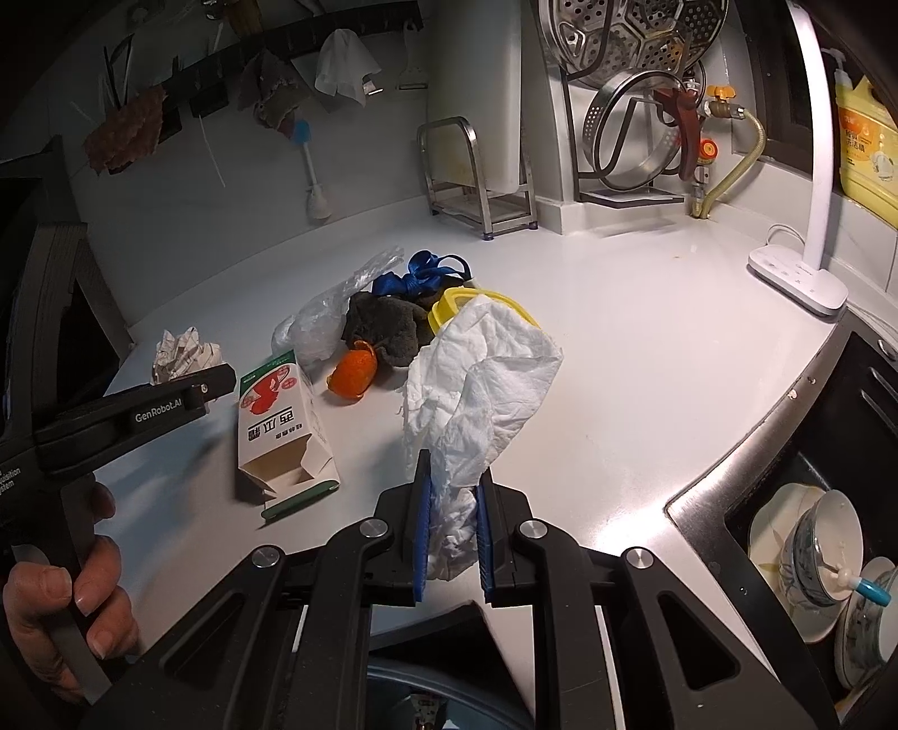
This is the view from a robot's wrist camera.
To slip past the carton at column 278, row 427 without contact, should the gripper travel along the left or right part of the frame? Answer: right
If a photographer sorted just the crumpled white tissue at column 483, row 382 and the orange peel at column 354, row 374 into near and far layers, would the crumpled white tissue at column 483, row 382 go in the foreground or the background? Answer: the foreground
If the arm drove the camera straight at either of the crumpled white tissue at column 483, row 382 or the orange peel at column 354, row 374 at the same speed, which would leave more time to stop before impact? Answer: the orange peel
